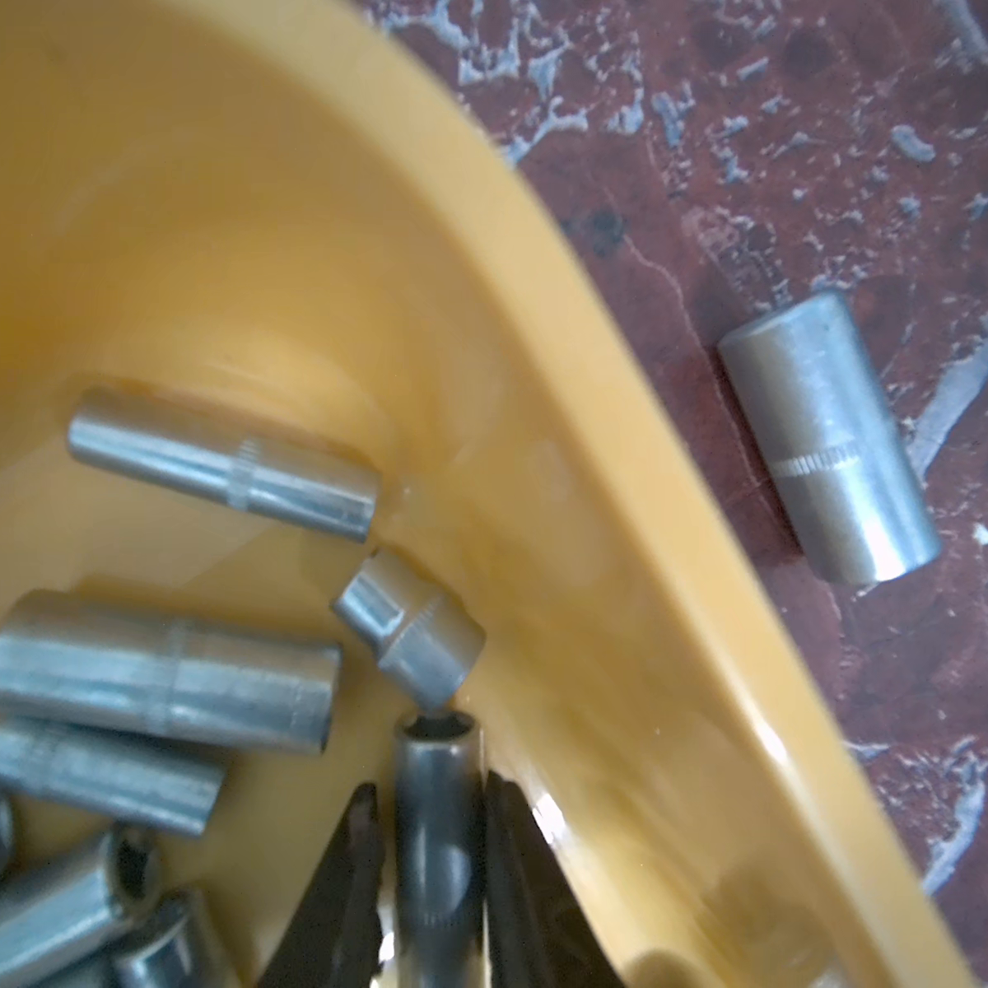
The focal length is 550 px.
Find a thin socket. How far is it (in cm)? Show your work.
Position in the image: (136, 437)
Edges: (72, 416), (375, 508)
Apparent span = √((375 - 72)² + (508 - 416)²) = 317 px
True span ≈ 4.6 cm
Distance = focal length × true span / apparent span = 550 × 4.6 / 317 = 8.0 cm
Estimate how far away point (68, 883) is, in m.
0.081
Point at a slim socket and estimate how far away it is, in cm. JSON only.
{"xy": [125, 776], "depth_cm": 8.4}
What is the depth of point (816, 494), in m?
0.096
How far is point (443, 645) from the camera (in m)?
0.087
